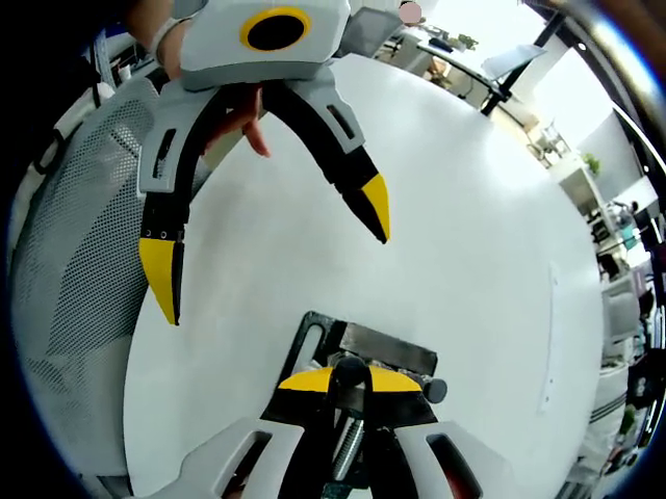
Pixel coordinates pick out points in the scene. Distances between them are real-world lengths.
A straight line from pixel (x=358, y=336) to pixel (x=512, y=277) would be 10.7 in long.
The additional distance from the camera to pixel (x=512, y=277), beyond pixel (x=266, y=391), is 4.1 in.
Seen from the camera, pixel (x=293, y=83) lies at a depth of 3.8 in.
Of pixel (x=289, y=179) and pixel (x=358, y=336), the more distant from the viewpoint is pixel (x=289, y=179).
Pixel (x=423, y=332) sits 8.1 in from the camera.
